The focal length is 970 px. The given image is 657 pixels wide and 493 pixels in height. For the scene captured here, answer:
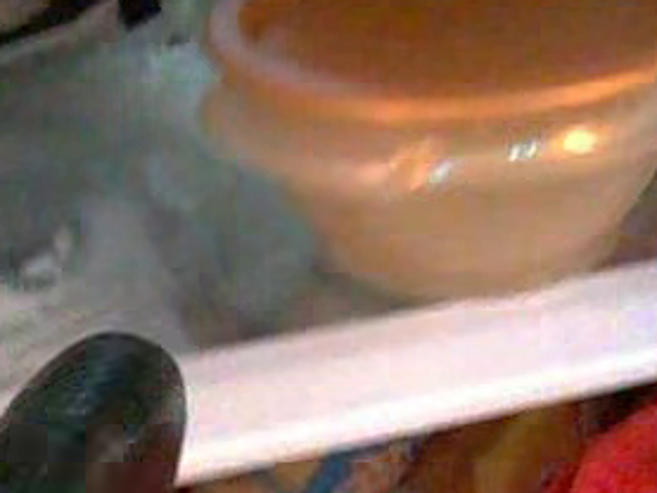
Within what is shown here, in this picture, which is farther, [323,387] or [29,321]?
[29,321]

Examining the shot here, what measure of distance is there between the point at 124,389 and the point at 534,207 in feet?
0.53

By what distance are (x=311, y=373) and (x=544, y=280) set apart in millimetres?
69

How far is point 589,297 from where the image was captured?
0.23 m

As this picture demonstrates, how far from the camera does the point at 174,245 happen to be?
0.999 feet

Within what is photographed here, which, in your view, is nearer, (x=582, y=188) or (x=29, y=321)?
(x=582, y=188)

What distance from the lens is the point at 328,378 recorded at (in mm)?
222

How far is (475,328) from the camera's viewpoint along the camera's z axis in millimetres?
226

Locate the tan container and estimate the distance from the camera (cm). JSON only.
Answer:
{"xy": [463, 103], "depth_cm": 21.9}

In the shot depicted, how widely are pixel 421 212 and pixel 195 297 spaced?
87mm

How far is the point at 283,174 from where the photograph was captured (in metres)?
0.24

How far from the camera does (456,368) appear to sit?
8.82 inches

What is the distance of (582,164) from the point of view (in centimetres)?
22.3

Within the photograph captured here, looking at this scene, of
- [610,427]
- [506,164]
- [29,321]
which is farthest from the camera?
[610,427]

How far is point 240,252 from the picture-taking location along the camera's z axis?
30.1 cm

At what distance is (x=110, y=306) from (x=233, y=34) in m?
0.09

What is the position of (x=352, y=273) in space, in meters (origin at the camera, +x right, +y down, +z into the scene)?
(0.007, 0.008, 0.266)

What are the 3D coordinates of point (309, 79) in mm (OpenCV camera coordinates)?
(-4, -39, 233)
